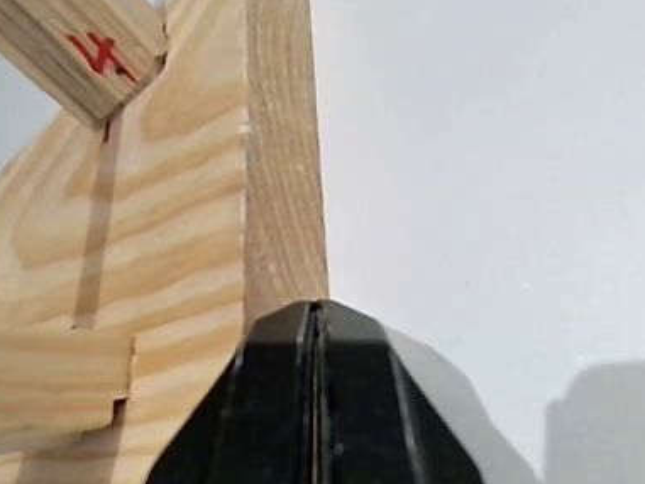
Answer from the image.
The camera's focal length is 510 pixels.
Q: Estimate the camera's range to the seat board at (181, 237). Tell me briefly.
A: Around 12.1 centimeters.
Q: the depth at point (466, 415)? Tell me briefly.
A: Looks like 8.9 centimeters.
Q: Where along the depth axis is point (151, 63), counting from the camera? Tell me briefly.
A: Somewhere near 15.9 centimeters.
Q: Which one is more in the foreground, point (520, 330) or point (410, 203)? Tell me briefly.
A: Point (520, 330) is closer.
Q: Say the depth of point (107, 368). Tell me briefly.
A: I'd estimate 11.5 centimeters.
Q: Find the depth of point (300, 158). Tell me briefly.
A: About 12.9 centimeters from the camera.
